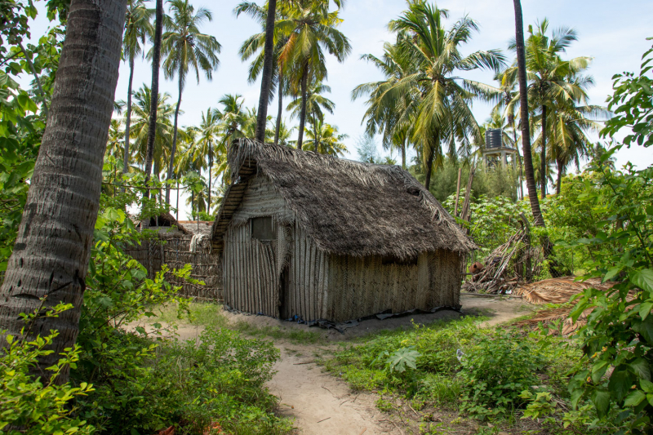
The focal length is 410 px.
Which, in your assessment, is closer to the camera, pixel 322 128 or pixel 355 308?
pixel 355 308

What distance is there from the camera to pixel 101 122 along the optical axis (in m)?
2.44

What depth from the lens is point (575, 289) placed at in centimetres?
783

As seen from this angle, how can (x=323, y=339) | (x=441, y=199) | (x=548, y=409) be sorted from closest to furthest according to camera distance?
(x=548, y=409) < (x=323, y=339) < (x=441, y=199)

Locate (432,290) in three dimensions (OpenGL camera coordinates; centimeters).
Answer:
(255, -177, -996)

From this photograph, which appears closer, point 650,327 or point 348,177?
point 650,327

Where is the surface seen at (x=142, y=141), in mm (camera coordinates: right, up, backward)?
(-14148, 5835, -31719)

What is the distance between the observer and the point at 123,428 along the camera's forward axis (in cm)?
283

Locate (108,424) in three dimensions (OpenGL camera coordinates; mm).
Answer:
(-1493, -1423, -2832)

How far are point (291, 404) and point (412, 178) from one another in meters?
8.61

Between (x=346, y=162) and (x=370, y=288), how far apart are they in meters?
3.62

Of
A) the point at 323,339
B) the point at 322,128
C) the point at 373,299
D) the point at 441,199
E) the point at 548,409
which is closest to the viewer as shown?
the point at 548,409

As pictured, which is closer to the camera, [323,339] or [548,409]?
[548,409]

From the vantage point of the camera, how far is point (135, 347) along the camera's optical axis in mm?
2982

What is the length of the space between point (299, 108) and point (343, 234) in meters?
24.5

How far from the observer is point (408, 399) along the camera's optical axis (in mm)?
4363

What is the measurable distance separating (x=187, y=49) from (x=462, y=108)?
16.8 m

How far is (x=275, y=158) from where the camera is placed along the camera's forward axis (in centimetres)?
900

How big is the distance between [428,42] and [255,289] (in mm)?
12181

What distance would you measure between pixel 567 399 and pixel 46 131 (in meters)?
4.71

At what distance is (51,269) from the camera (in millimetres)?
2201

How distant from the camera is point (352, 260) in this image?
830 cm

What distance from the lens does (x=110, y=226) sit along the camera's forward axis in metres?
2.95
